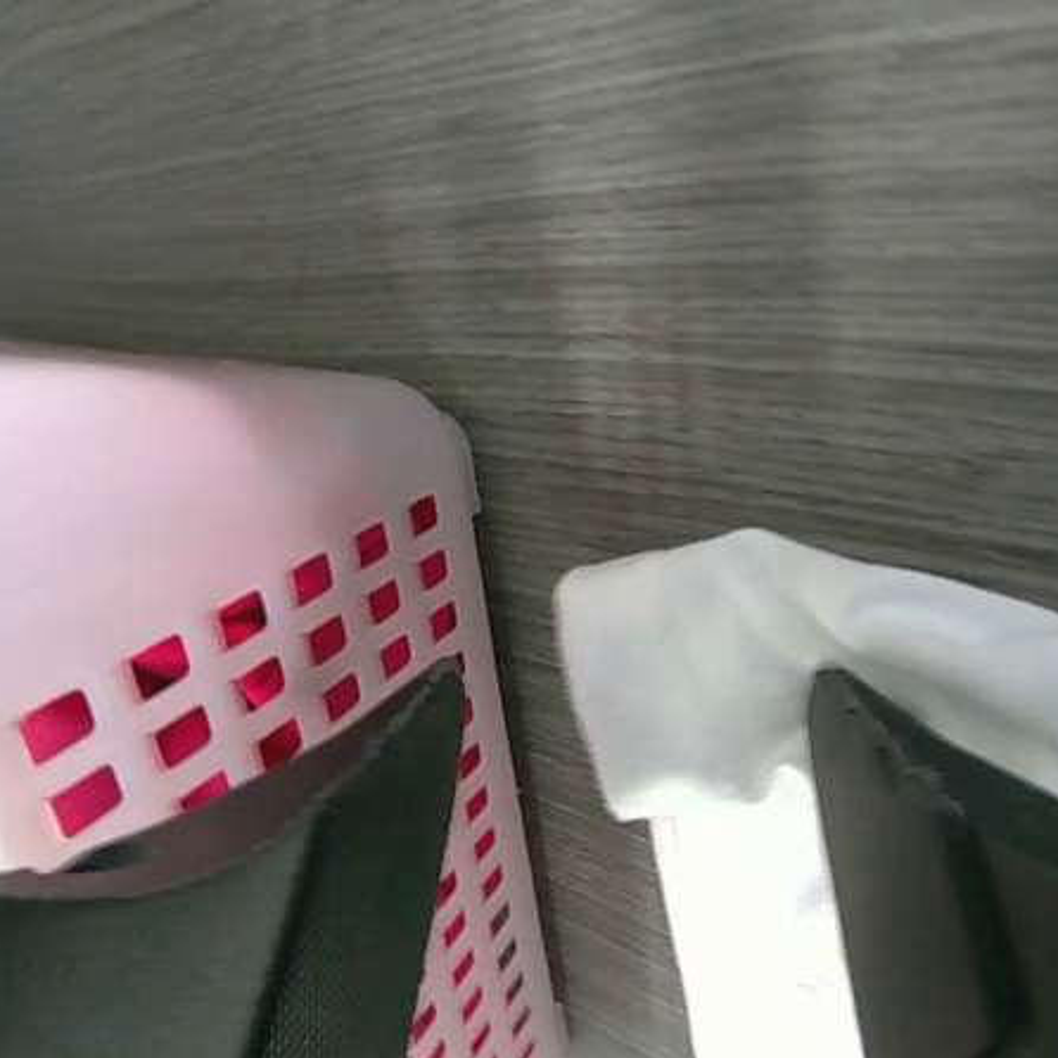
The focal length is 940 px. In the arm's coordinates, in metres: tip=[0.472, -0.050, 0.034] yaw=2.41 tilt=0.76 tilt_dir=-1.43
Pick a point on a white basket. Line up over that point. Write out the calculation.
White basket: at (176, 563)
Spot straight below the gripper: (687, 658)
Error right in the image ~ -0.035 m
Error up in the image ~ 0.030 m
Image right, in the arm's axes = (cos(yaw), sin(yaw)) = (cos(2.41), sin(2.41)) = (-0.744, 0.668)
Image up, in the arm's axes = (-sin(yaw), cos(yaw)) = (-0.668, -0.744)
Move = error right * image right + error up * image up = -0.035 * (-0.744, 0.668) + 0.030 * (-0.668, -0.744) = (0.006, -0.046) m
Goal = tip + move = (0.472, -0.050) + (0.006, -0.046) = (0.478, -0.096) m
Distance to move = sqrt(0.006**2 + (-0.046)**2) = 0.046 m
Already lined up (within 0.02 m)? 0.046 >= 0.02, so no
